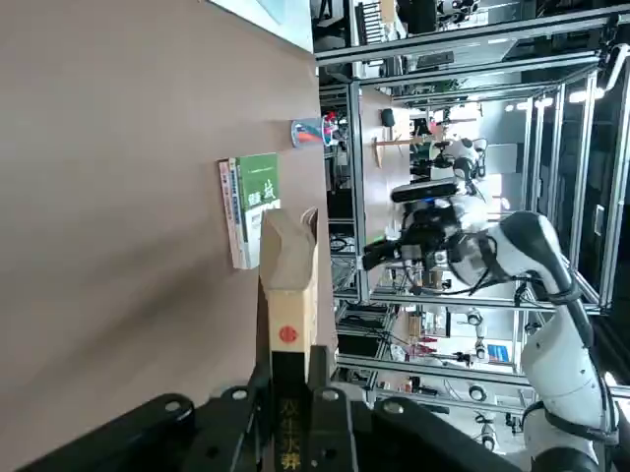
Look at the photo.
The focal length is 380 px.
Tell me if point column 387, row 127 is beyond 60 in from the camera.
yes

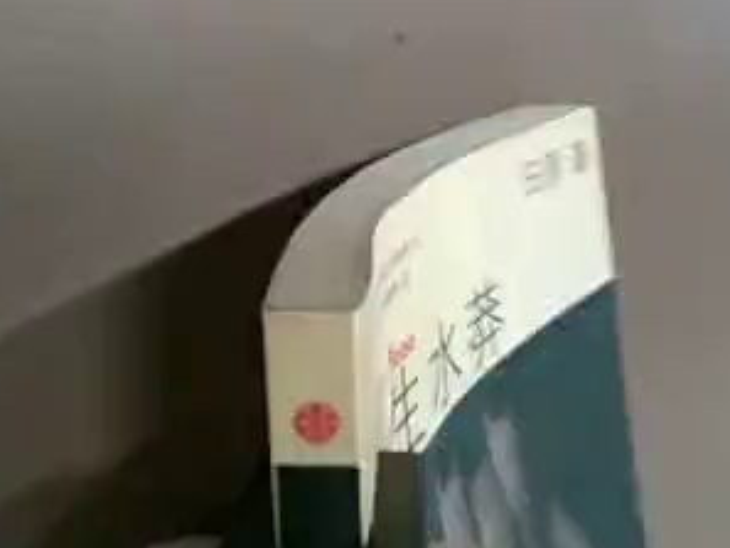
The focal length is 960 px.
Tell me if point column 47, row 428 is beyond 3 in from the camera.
yes

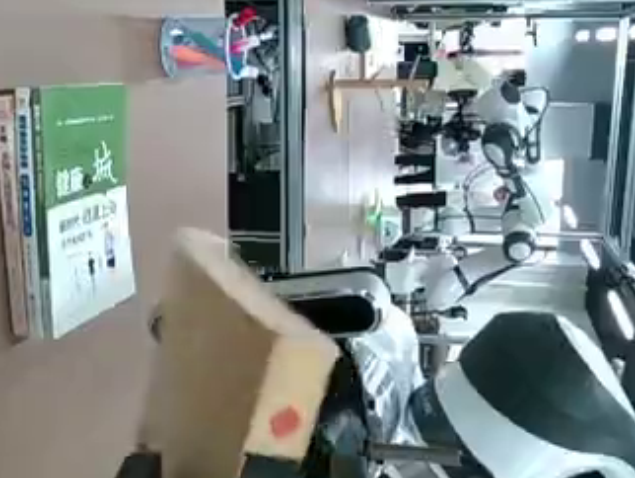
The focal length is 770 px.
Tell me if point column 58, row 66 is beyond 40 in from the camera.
no

